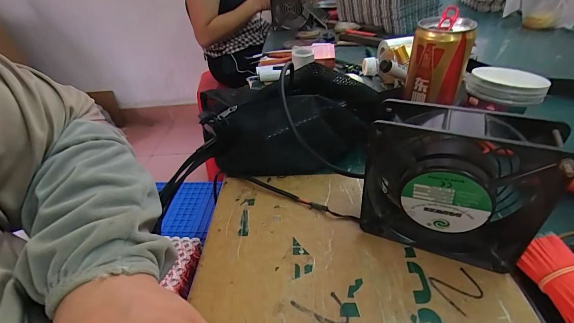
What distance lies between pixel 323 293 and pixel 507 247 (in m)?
0.145

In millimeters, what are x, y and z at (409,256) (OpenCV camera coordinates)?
(106, 83, 256)

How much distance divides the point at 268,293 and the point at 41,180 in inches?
8.30

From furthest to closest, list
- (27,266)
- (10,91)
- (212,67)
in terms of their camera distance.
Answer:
(212,67) > (10,91) > (27,266)

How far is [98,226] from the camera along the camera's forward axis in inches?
8.11

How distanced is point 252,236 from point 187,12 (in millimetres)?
1178

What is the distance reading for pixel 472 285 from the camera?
0.231 metres

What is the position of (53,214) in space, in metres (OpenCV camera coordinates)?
(-0.175, 0.040, 0.221)

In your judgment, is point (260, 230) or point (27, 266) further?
point (260, 230)

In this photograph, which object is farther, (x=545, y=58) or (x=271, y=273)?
(x=545, y=58)

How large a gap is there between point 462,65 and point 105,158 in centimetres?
36.3

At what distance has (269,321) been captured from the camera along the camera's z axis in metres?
0.222

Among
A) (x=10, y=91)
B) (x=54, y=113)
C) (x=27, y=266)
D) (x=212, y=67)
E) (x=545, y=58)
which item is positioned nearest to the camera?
(x=27, y=266)

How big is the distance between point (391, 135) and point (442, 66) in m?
0.145

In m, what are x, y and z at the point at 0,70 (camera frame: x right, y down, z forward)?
(-0.221, -0.070, 0.227)

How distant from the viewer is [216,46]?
116.2 centimetres

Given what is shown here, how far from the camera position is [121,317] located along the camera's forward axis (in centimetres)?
15.8

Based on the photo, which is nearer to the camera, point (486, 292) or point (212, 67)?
point (486, 292)

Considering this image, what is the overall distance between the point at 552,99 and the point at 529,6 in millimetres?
451

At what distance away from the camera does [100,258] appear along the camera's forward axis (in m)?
0.196

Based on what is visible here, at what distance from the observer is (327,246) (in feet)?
0.885

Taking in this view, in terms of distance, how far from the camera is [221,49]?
1.152 meters

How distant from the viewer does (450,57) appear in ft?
0.960
